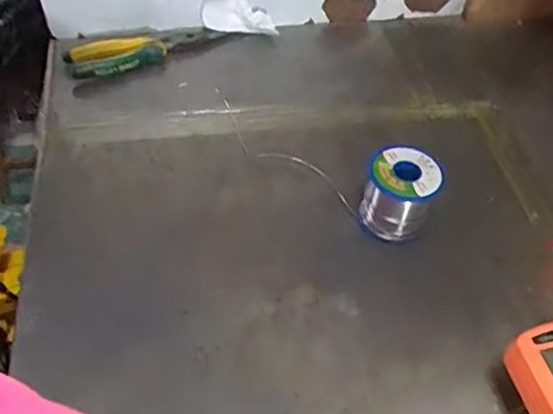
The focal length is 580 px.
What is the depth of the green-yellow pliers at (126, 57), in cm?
68.7
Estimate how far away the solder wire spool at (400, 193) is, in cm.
53.1
